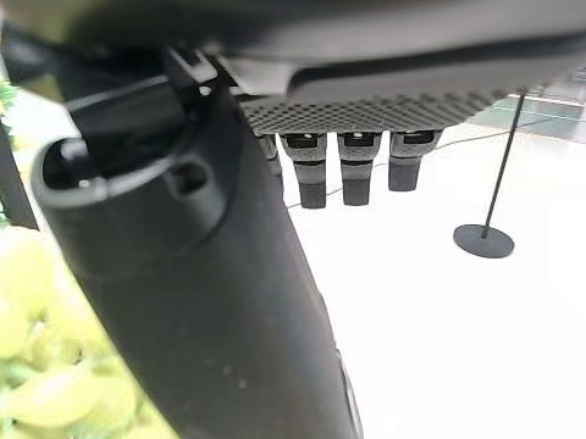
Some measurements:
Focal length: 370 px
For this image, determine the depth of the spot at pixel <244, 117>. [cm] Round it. 7 centimeters or so.
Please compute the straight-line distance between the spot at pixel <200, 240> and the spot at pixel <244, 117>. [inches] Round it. I'd say 1 inch.
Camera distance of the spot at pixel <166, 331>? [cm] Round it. Close to 7 centimeters.
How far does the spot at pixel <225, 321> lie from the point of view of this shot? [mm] About 72 millimeters from the camera.
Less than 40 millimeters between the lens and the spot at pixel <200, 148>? no
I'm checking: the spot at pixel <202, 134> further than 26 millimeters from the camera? yes
